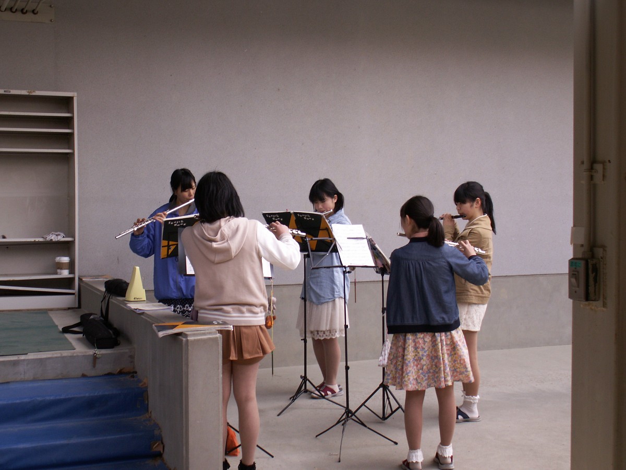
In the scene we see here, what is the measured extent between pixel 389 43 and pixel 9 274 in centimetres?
369

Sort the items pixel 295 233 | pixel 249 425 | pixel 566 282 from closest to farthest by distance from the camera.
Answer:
1. pixel 249 425
2. pixel 295 233
3. pixel 566 282

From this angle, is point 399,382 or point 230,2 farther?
point 230,2

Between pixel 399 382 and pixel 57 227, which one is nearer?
pixel 399 382

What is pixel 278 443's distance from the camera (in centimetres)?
347

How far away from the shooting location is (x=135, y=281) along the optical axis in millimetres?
3625

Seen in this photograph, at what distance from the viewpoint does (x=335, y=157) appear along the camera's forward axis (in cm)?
551

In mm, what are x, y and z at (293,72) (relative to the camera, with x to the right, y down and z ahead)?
(-162, -1380, 5391)

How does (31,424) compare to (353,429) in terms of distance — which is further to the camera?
(353,429)

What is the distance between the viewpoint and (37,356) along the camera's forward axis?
3166 mm

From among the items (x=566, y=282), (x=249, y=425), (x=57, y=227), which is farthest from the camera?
(x=566, y=282)

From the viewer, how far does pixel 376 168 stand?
18.5 ft

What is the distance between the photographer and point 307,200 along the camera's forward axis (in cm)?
542

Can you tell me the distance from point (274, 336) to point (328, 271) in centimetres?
132

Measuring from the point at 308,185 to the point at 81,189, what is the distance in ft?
6.00

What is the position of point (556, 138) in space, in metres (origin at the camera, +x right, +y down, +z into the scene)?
(2.39, -0.95, 6.21)

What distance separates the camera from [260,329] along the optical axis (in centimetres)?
268

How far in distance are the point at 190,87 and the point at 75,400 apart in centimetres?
290

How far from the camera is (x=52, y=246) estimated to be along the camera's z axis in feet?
15.8

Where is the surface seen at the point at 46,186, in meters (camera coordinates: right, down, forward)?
(-2.03, -0.37, 4.81)

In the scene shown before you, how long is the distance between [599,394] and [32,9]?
4.53 m

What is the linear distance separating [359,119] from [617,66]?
3.58 metres

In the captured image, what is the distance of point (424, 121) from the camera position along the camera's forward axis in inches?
228
